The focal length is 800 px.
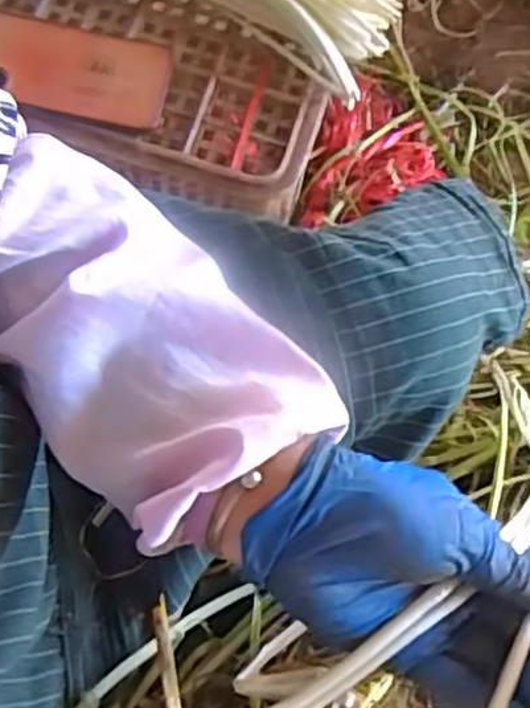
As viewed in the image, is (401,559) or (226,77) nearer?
(401,559)

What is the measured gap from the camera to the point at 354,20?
1.988 feet

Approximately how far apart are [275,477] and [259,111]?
16.08 inches

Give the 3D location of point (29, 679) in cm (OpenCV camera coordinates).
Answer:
(-12.0, 16.6, 41.0)

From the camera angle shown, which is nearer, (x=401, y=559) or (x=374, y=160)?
(x=401, y=559)

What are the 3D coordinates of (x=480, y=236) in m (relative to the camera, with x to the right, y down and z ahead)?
(0.133, -0.073, 0.497)

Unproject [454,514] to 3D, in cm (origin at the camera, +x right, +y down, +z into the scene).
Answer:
(6.8, 5.8, 29.2)

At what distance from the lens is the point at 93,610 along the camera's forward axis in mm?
452

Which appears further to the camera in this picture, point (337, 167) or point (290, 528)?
point (337, 167)

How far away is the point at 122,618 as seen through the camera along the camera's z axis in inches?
17.73

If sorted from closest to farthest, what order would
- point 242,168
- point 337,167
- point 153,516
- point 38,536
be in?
point 153,516, point 38,536, point 242,168, point 337,167

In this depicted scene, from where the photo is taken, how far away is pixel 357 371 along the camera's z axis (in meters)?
0.41

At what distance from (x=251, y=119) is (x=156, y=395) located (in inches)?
14.78

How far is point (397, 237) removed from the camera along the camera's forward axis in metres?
0.44

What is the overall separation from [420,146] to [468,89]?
0.331 feet

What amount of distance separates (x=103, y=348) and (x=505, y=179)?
0.71 metres

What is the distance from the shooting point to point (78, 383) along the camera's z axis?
0.31m

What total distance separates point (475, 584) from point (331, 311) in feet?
0.52

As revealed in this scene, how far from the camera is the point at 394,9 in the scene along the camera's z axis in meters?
0.62

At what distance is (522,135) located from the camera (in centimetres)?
92.4

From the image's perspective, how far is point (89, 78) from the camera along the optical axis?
1.960 feet

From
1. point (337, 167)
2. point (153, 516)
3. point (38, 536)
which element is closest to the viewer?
point (153, 516)

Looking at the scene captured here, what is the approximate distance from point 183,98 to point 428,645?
462 millimetres
